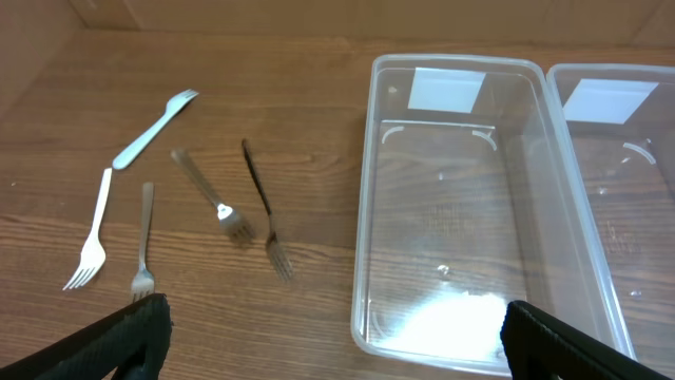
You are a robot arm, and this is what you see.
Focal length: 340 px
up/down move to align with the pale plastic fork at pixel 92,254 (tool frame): 15.8 cm down
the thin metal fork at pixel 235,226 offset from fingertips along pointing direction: 26.0 cm
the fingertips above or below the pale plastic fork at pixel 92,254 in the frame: below
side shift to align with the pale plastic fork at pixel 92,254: 27.4 cm to the left
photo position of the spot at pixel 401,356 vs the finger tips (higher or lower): lower
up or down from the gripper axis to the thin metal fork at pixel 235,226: down
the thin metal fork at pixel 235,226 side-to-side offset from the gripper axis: 11.6 cm to the left
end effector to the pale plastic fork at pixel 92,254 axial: 23.7 cm
